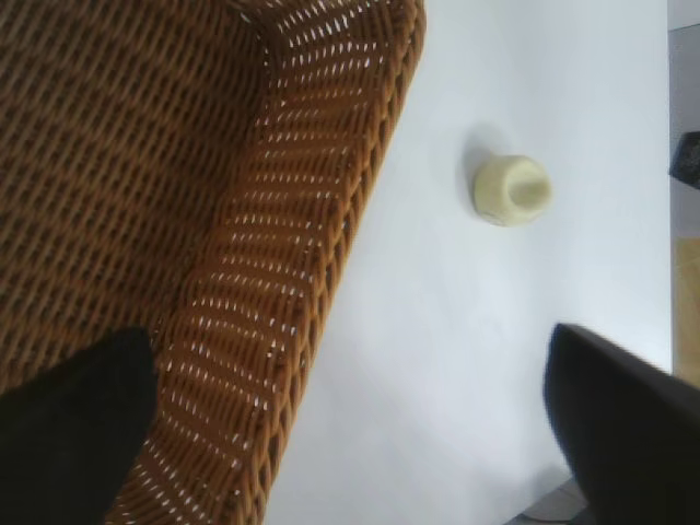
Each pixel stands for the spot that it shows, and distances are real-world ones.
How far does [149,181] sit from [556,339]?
8.64 inches

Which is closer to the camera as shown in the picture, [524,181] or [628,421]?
[628,421]

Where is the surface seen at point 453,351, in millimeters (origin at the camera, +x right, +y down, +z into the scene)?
(74, 80, 435)

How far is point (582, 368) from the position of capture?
108 millimetres

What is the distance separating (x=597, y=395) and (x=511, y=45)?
41.2 cm

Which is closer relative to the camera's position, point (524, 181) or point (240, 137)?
point (240, 137)

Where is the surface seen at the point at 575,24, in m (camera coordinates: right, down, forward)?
(0.198, -0.202, 0.515)

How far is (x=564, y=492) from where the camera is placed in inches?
20.92

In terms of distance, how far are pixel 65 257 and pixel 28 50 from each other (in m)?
0.09

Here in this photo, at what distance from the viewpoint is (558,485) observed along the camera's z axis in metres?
0.54

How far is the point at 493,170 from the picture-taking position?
1.401 ft

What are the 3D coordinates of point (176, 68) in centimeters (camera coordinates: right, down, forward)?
(-9.0, -8.9, 28.3)

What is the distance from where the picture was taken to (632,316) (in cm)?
61.5

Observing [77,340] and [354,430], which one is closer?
[77,340]

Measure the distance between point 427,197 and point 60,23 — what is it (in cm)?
24.7

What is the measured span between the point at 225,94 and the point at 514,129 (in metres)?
0.26

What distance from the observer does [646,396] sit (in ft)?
0.29

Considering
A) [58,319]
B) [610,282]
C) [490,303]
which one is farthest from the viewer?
[610,282]

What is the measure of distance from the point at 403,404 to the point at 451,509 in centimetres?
10.7

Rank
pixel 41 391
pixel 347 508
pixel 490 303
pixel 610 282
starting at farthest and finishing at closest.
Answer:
pixel 610 282, pixel 490 303, pixel 347 508, pixel 41 391

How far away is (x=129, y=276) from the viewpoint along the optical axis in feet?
0.90

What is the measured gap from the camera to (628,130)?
0.59 m

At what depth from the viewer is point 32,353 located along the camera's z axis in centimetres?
25.1
